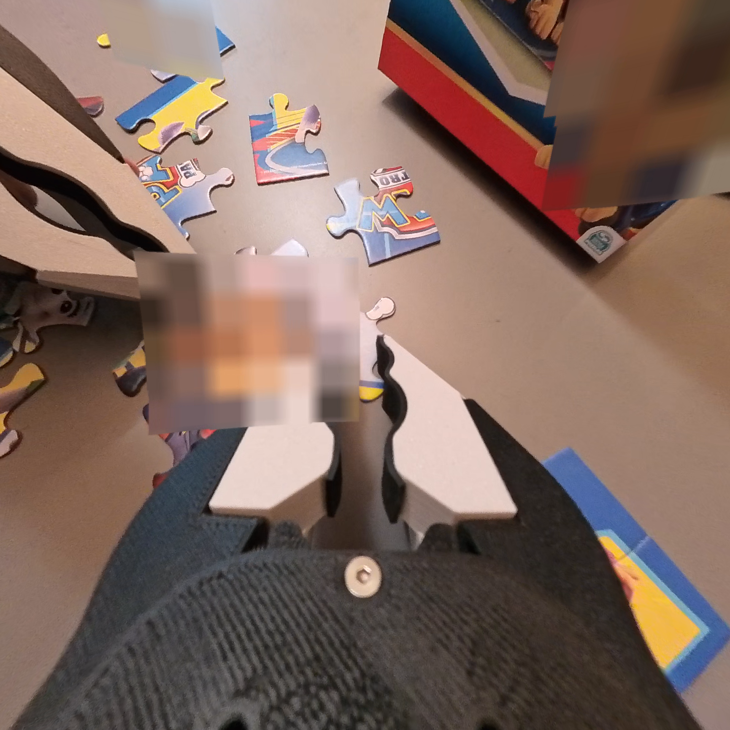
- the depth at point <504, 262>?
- 16.9 cm
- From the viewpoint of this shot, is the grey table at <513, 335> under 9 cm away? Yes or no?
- No
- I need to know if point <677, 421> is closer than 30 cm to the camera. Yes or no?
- Yes
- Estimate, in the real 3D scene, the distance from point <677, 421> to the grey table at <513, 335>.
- 8.4 cm
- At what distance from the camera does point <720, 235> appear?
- 17.2 cm
